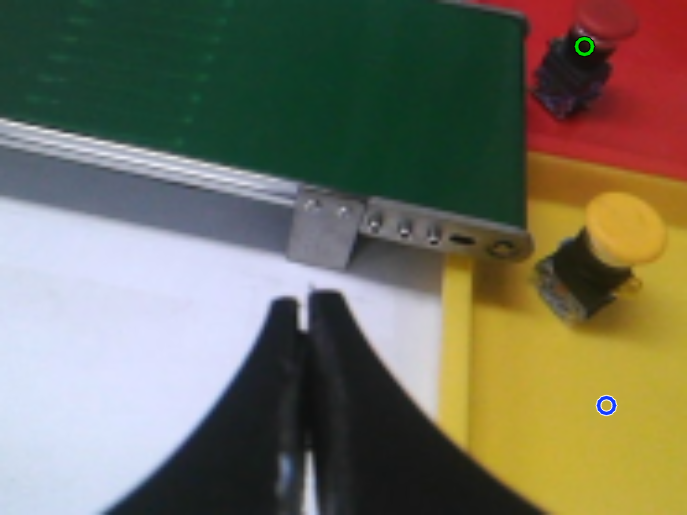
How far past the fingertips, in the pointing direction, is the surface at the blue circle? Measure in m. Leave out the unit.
0.192
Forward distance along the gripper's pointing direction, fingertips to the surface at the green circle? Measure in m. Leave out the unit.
0.323
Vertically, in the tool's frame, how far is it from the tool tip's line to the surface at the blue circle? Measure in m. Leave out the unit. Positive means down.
0.169
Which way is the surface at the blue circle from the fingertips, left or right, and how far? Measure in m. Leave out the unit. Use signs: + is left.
-0.148
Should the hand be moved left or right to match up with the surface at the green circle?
right
